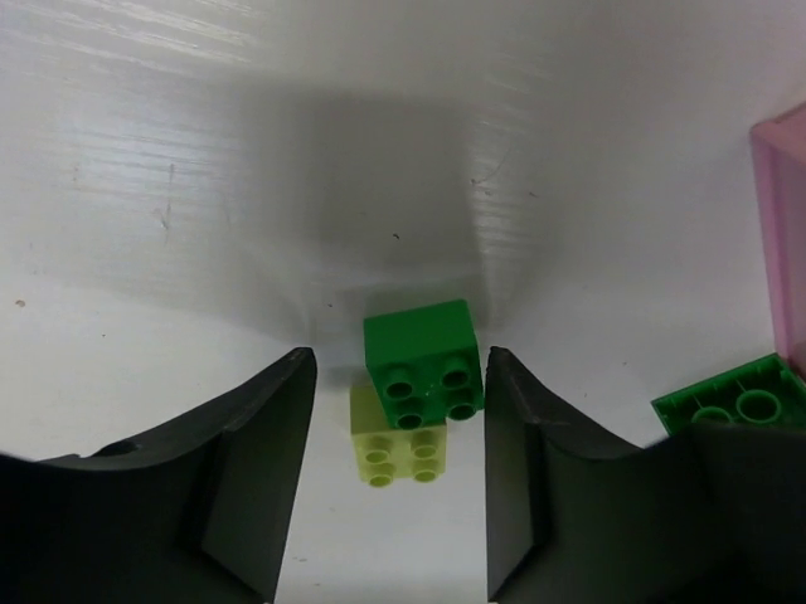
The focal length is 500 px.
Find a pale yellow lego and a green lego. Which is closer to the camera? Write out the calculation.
Pale yellow lego: pixel (391, 456), depth ≈ 16.5 cm
Green lego: pixel (421, 351), depth ≈ 13.4 cm
Comparison: 13.4 < 16.5
Answer: green lego
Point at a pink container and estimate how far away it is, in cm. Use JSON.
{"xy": [778, 139], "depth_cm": 11.4}
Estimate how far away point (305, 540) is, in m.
0.250
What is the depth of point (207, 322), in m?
0.145
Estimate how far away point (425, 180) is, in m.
0.121
